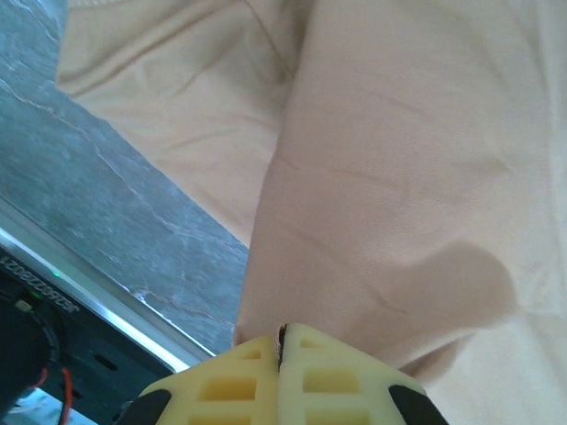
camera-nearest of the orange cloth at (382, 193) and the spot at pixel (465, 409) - The orange cloth at (382, 193).
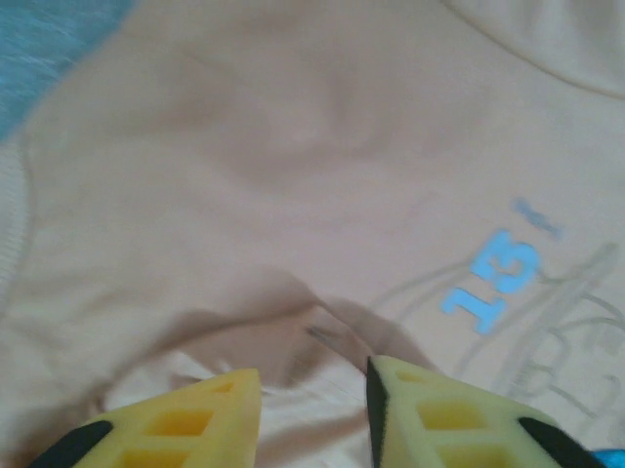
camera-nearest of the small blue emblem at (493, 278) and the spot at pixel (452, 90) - The spot at pixel (452, 90).
